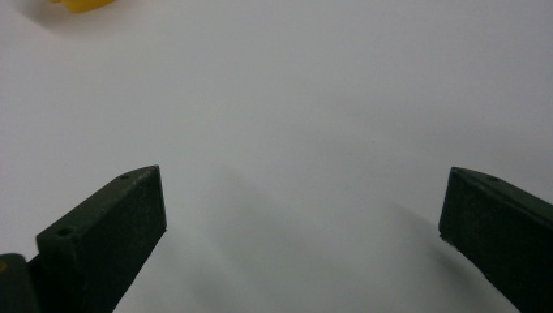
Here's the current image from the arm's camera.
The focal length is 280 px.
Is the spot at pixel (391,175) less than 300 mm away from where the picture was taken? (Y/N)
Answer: Y
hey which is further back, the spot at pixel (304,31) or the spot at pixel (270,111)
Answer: That would be the spot at pixel (304,31).
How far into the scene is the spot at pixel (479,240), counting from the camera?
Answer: Maybe 75 mm.
